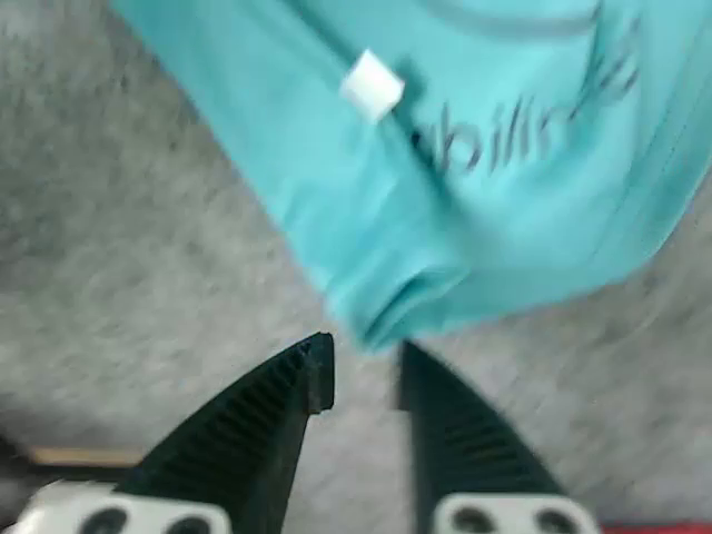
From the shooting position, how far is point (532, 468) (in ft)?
0.282

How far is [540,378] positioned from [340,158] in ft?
0.389

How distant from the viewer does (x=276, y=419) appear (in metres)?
0.100

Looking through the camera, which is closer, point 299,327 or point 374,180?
point 374,180

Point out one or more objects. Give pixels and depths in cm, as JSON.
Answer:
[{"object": "teal shirt", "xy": [467, 189], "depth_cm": 16.4}]

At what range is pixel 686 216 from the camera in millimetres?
171

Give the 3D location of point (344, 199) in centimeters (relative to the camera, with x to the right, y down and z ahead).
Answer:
(-0.7, -2.2, 16.4)

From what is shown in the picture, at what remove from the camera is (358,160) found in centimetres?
15.9

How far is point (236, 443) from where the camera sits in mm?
92

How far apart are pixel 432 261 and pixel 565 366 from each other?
0.260ft

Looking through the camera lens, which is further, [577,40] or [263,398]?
[577,40]

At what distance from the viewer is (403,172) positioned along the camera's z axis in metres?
0.159

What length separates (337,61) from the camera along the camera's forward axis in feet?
0.490

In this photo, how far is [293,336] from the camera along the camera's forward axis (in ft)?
0.640

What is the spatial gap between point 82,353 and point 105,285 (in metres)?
0.035

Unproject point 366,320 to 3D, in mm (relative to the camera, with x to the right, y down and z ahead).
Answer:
(0, 18, 172)

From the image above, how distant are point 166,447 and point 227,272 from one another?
0.101 meters

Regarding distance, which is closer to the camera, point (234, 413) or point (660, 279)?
point (234, 413)
